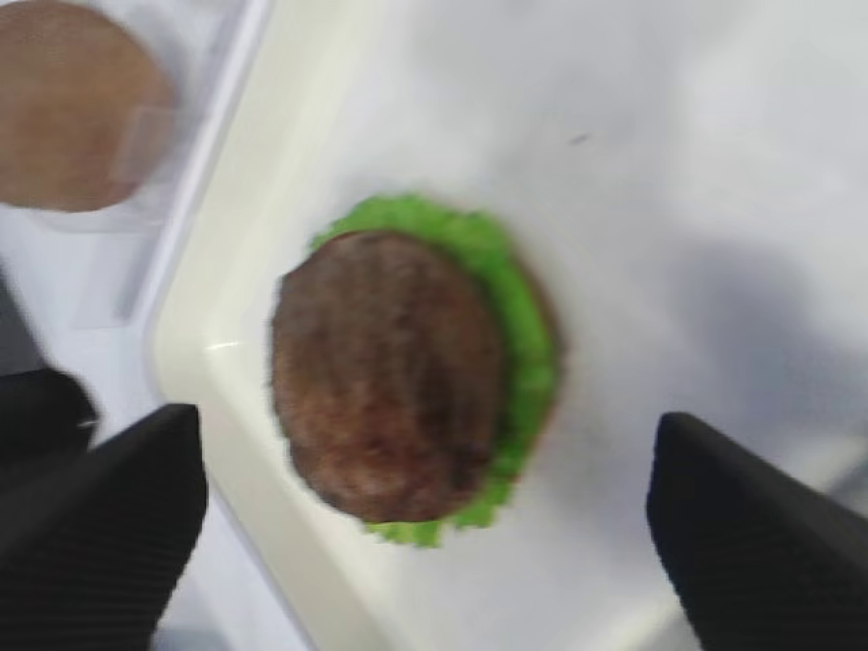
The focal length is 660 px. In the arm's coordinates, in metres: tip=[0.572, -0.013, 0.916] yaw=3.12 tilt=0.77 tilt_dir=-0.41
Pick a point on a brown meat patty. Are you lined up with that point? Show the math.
Brown meat patty: pixel (388, 373)
Where the gripper would land, going straight down: (648, 368)
Error right in the picture ~ -0.047 m
Error up in the picture ~ 0.000 m
Picture right, in the arm's axes = (cos(yaw), sin(yaw)) = (cos(3.12), sin(3.12)) = (-1.000, 0.022)
Picture up, in the arm's axes = (-sin(yaw), cos(yaw)) = (-0.022, -1.000)
Move = error right * picture right + error up * picture up = -0.047 * (-1.000, 0.022) + 0.000 * (-0.022, -1.000) = (0.047, -0.001) m
Target = tip + move = (0.572, -0.013) + (0.047, -0.001) = (0.619, -0.014) m
Distance to move = sqrt(0.047**2 + (-0.001)**2) = 0.047 m
Lined up (within 0.02 m)? 0.047 >= 0.02, so no
